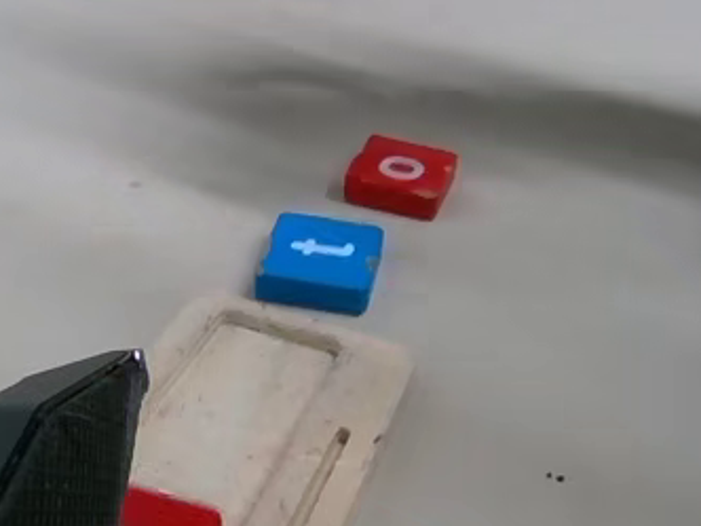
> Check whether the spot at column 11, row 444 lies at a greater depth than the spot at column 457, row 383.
No
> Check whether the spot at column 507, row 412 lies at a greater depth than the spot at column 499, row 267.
No
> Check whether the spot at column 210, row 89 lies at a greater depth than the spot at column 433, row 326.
Yes
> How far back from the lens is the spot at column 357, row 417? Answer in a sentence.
It's roughly 18.8 cm from the lens.
